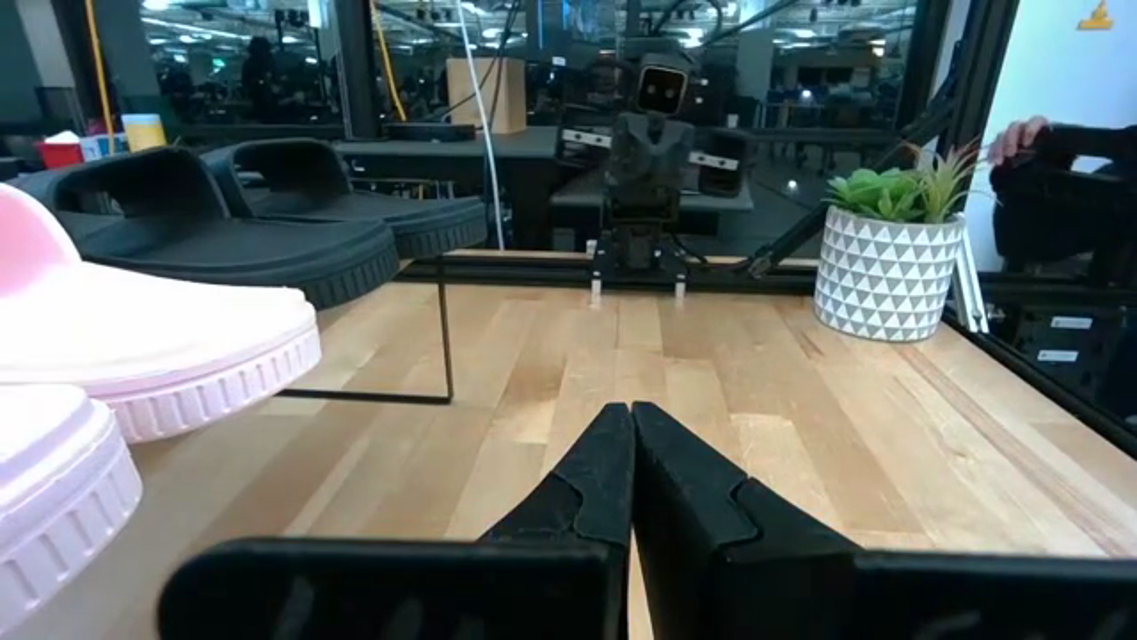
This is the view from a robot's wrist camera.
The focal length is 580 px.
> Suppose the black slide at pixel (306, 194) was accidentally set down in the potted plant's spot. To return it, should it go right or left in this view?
Left.
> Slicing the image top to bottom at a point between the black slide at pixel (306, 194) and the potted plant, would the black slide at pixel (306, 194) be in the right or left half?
Left.
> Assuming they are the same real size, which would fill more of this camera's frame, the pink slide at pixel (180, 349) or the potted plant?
The pink slide.
